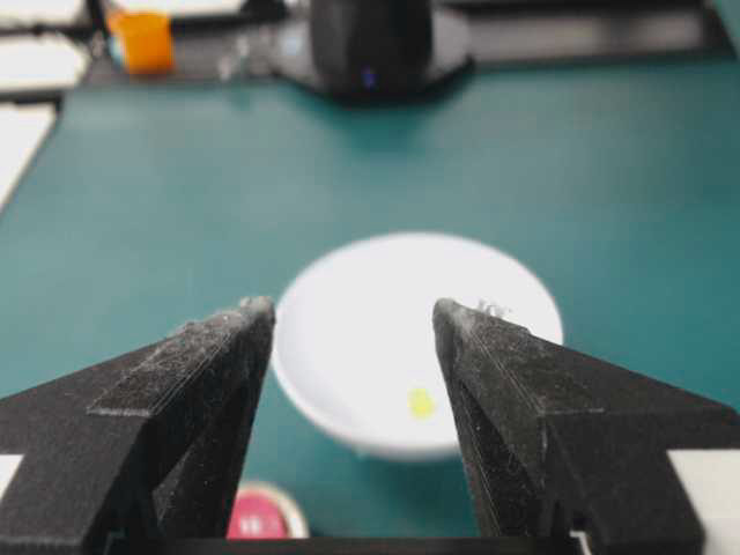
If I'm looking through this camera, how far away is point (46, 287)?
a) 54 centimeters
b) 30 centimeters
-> a)
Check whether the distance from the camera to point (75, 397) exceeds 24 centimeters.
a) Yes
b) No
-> b)
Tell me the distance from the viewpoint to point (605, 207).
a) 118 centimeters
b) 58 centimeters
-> b)
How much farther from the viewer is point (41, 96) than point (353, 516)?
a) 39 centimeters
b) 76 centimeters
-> a)
